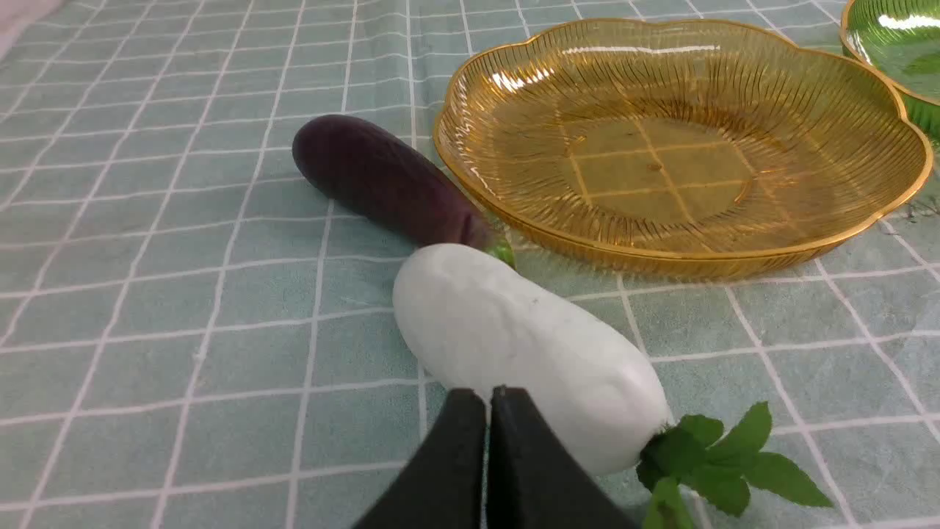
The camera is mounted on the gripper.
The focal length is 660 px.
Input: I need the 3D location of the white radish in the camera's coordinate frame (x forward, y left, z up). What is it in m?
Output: [0.215, -0.018, -0.026]
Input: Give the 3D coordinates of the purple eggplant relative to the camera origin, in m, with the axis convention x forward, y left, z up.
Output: [0.318, 0.040, 0.044]
